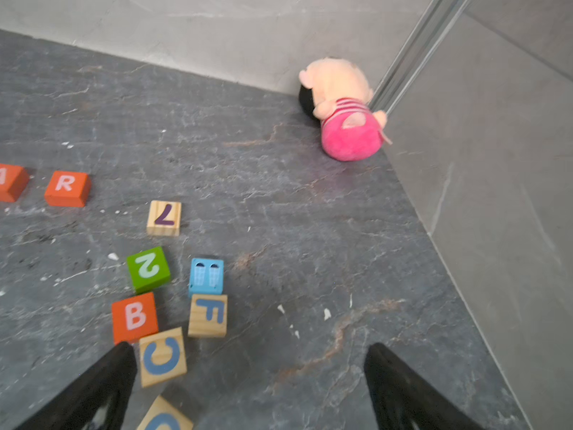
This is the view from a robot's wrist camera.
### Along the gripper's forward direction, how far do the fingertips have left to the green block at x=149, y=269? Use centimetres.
Approx. 10.1 centimetres.

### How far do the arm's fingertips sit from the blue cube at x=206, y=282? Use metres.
The blue cube at x=206, y=282 is 0.120 metres away.

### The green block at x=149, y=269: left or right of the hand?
The answer is left.

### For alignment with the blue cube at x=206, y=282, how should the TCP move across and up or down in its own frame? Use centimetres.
To line the gripper up with the blue cube at x=206, y=282 in its own frame, it should move 4.3 centimetres to the left and 5.3 centimetres down.

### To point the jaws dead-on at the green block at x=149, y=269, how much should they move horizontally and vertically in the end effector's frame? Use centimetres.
Shift 9.1 centimetres to the left and 4.2 centimetres down.

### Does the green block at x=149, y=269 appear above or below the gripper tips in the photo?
In the photo, the green block at x=149, y=269 is above the gripper tips.

